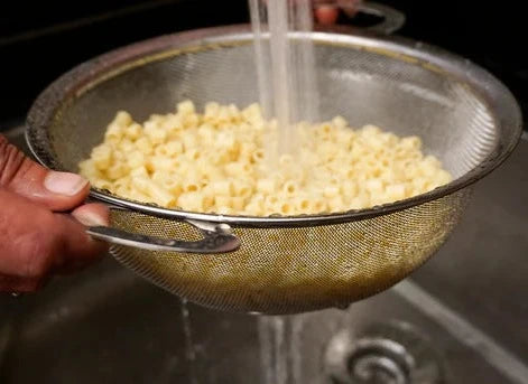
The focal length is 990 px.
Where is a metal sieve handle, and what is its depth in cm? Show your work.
Position in the image: (153, 243)
Opposite edges: (88, 233), (239, 241)
Size in the image = sqrt((239 - 88)**2 + (241 - 233)**2) = 151 px
True size ~ 5.5 cm
Depth = focal length * true size / size in the image = 990 * 5.5 / 151 = 36.1 cm
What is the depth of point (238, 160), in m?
0.498
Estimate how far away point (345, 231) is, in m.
0.414
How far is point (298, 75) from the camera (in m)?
0.513
